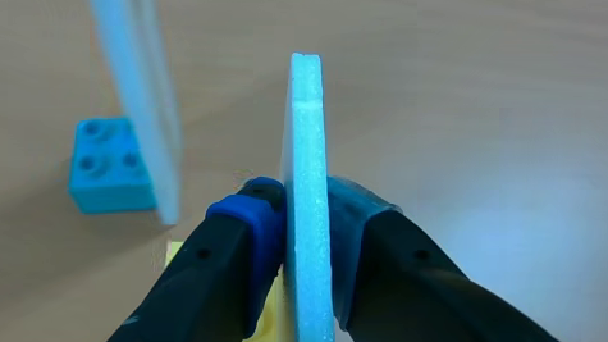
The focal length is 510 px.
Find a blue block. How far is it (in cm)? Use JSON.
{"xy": [110, 165], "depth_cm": 18.0}
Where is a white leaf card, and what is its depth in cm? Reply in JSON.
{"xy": [307, 144], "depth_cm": 10.0}
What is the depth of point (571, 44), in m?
0.246
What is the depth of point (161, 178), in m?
0.174
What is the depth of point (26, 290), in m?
0.178
